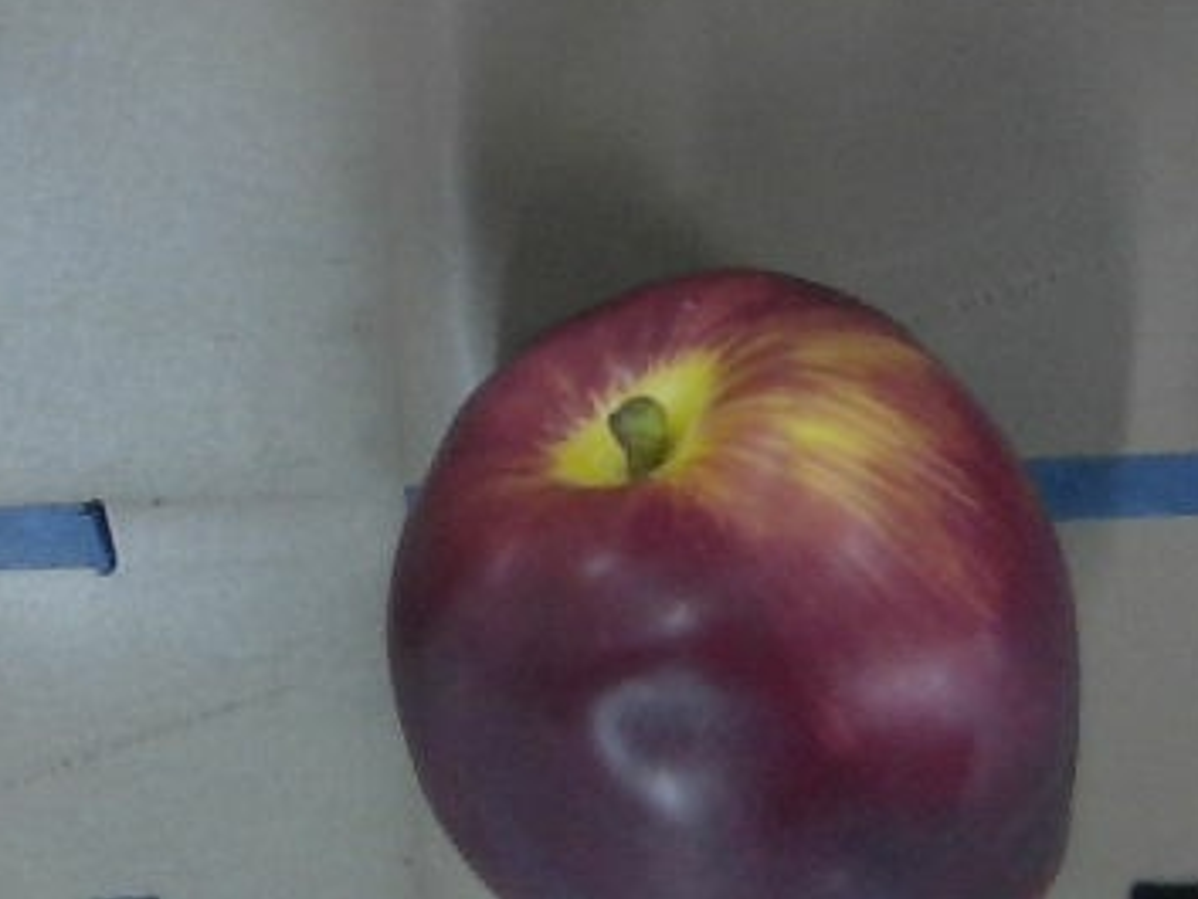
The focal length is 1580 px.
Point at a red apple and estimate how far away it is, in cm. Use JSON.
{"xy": [734, 639], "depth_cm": 15.0}
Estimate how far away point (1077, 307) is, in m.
0.207
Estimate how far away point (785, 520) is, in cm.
15.3
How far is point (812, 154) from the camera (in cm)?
19.8
